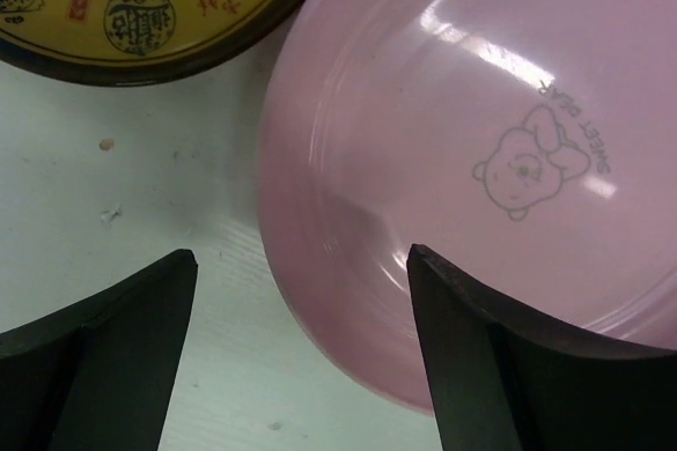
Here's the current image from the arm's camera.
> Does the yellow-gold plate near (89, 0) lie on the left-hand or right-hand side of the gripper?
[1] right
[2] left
2
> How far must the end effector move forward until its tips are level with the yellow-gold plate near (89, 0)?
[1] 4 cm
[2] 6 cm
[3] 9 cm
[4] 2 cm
2
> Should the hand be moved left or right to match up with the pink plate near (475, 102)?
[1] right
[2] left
1
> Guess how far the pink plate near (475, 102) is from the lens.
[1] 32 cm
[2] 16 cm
2
